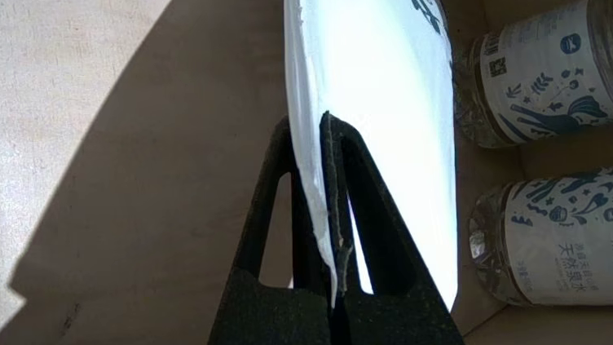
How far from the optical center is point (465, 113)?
31.5 cm

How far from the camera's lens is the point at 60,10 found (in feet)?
0.528

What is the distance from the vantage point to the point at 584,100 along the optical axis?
27.3 cm

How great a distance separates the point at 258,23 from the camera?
0.727 feet

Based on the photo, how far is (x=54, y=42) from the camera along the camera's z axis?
158mm

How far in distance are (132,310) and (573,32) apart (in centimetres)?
24.3

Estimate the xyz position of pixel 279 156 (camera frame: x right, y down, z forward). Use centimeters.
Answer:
(-0.6, -0.4, 11.1)

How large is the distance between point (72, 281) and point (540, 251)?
0.221m

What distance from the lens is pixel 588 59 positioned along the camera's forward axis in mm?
263

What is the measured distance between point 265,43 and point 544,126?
0.166m

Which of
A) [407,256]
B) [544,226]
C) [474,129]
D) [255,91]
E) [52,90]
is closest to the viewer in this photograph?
[407,256]

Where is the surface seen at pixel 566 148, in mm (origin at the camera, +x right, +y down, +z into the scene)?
(169, -17, 356)

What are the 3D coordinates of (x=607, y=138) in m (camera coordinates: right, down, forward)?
(0.185, -0.022, 0.337)

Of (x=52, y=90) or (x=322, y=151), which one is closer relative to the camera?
(x=322, y=151)

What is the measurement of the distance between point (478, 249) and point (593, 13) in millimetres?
134

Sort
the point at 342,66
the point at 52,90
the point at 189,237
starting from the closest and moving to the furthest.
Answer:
1. the point at 342,66
2. the point at 52,90
3. the point at 189,237

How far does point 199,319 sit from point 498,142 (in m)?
0.215

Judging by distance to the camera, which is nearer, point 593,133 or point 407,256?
point 407,256

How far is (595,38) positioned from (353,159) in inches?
8.33

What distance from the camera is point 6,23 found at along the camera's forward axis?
14.9 cm

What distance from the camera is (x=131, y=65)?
0.176m

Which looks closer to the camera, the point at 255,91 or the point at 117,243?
the point at 117,243

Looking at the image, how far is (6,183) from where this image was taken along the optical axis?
144mm
